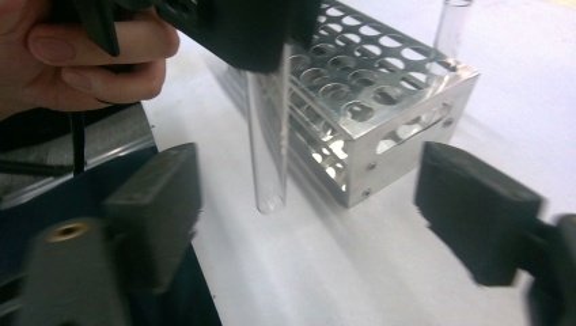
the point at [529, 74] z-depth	289 millimeters
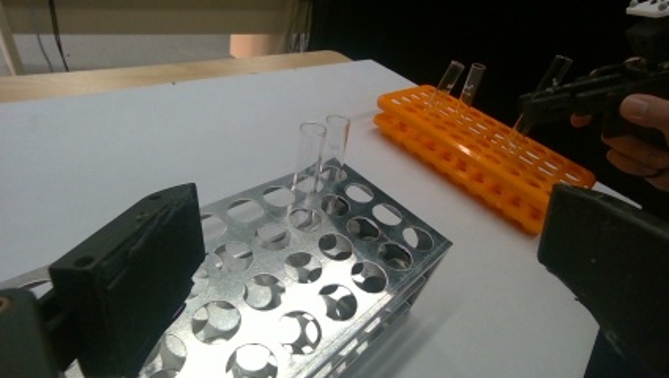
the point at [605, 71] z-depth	335 millimeters
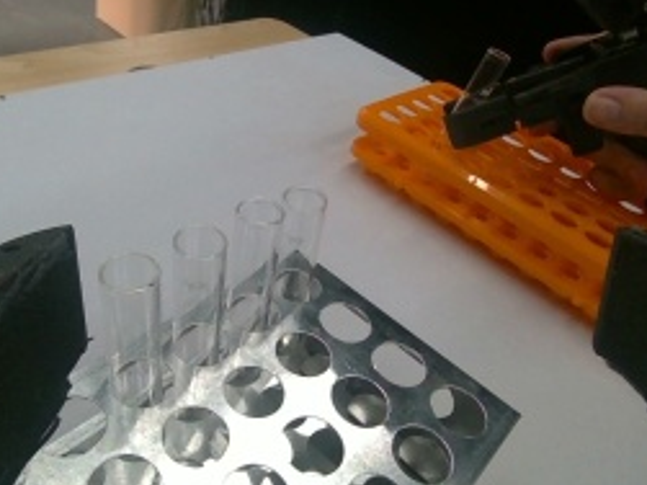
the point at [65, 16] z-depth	2071 millimeters
